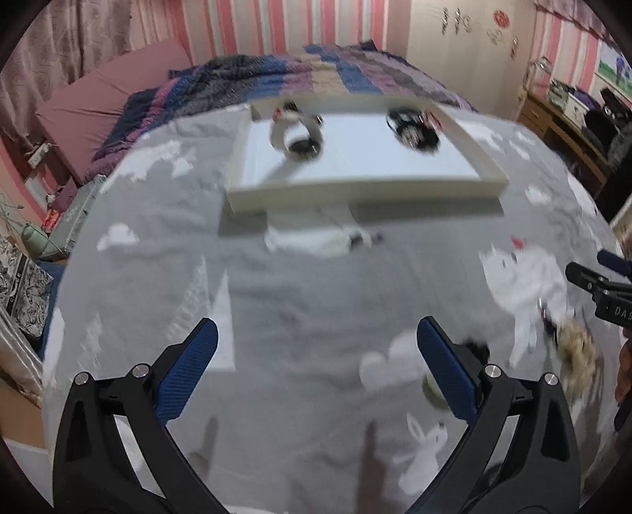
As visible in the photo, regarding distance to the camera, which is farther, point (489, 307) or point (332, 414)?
point (489, 307)

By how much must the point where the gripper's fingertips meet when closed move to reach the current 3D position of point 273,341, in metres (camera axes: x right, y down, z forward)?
(-0.029, 0.029, 0.036)

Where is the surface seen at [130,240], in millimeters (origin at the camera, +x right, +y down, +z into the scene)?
(-209, -13, 218)

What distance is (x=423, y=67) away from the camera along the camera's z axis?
165.2 cm

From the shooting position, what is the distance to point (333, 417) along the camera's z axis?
0.135 m

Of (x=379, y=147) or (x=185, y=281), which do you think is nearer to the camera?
(x=185, y=281)

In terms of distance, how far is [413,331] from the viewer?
0.548 ft

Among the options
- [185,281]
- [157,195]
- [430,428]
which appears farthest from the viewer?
[157,195]

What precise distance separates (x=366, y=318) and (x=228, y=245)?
13.5 centimetres

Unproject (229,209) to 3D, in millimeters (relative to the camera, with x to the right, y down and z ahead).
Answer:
(-88, -44, 238)

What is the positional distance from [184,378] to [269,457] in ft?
0.334

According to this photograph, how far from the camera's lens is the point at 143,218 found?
237mm

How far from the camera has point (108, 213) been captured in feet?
0.810

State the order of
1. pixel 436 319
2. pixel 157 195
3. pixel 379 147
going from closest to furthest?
1. pixel 436 319
2. pixel 157 195
3. pixel 379 147

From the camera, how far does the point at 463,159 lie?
0.297 metres

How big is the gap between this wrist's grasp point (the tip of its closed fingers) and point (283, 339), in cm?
5.1

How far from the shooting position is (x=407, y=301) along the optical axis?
181 mm

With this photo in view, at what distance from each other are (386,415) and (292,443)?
2.59 inches

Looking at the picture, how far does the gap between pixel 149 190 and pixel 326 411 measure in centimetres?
32.3

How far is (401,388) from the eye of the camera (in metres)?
0.143

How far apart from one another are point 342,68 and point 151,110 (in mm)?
1212

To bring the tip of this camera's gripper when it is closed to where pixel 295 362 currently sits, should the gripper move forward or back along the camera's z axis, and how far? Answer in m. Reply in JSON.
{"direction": "forward", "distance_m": 0.027}

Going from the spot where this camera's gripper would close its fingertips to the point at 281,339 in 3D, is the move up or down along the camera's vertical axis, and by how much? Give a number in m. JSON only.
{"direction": "down", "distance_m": 0.028}

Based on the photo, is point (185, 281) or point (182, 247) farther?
point (182, 247)

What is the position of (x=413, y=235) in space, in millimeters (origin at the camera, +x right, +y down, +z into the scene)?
(93, -15, 216)

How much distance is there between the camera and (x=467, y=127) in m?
0.365

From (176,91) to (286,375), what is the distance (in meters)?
1.615
